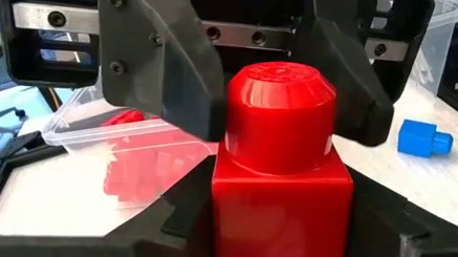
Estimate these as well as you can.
Distance to the camera of the red block located at <282, 187>, compared with the blue block located at <421, 142>: closer.
To reach the horizontal middle of the picture, the blue block located at <421, 142> must slide left.
For the red block located at <282, 187> to get to the blue block located at <421, 142>, it must be dragged across the image to the right.
